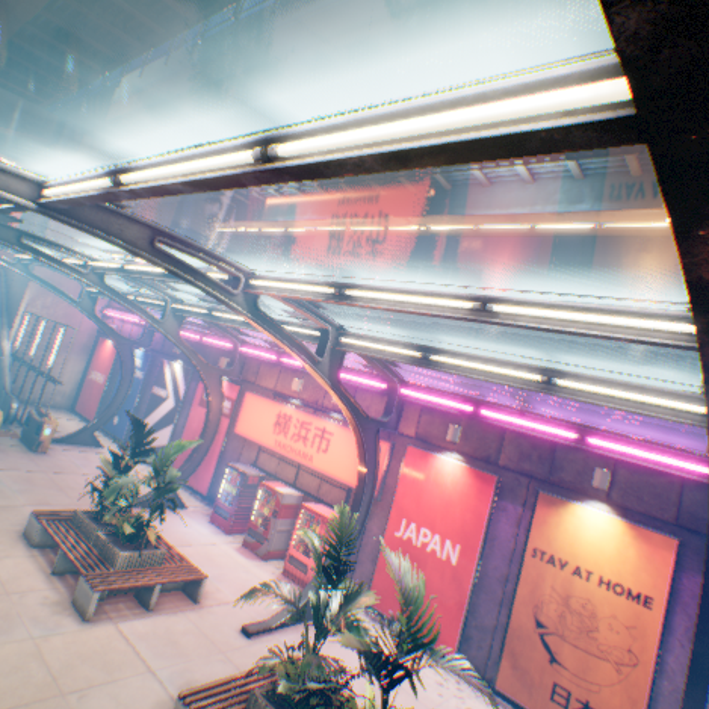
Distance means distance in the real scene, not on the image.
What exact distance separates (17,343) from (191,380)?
11422 mm

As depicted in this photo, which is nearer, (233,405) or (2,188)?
(2,188)

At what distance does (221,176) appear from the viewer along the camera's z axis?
11.0 ft

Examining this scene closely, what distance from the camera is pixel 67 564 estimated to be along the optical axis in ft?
34.4

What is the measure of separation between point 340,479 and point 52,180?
81.5ft

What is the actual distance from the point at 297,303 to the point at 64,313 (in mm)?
22105

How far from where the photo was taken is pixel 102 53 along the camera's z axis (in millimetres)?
17970

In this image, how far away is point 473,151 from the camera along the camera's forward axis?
224 centimetres

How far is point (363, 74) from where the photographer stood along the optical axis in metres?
15.4

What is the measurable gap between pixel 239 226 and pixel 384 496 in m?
22.4

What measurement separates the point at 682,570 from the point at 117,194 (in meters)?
11.6

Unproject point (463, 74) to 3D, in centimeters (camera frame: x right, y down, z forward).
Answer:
(311, -812, 1373)

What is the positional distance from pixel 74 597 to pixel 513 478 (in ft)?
32.4

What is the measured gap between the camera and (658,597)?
32.7 ft

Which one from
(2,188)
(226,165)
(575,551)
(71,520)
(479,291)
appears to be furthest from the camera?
(479,291)

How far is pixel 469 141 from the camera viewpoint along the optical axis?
2.16 meters

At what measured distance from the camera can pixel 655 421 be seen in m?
10.7

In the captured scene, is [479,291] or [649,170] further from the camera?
[479,291]

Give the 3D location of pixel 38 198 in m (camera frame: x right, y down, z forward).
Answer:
(-4.21, -2.08, 6.04)

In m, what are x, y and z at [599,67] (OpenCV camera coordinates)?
(0.94, -1.11, 1.87)

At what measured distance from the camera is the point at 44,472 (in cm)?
1613

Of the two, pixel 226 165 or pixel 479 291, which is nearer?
pixel 226 165

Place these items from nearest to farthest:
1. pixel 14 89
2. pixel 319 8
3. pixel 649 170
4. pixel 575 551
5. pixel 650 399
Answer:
pixel 650 399
pixel 575 551
pixel 319 8
pixel 649 170
pixel 14 89
